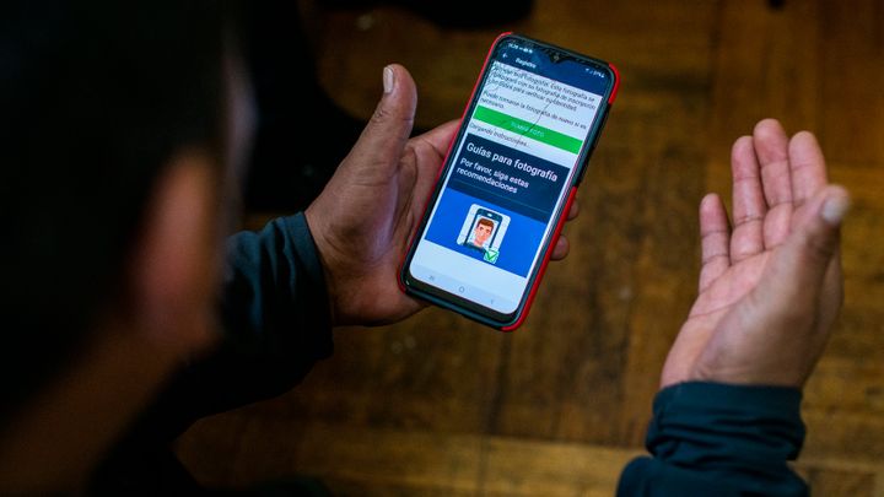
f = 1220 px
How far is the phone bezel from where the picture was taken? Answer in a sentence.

The z-distance from the camera to the phone bezel is 657 millimeters.

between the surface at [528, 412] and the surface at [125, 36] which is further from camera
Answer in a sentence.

Depth comparison of the surface at [528, 412] and the surface at [125, 36]: the farther is the surface at [528, 412].

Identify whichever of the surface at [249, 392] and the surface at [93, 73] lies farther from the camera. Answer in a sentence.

Seen from the camera, of the surface at [249, 392] and the surface at [93, 73] the further one is the surface at [249, 392].

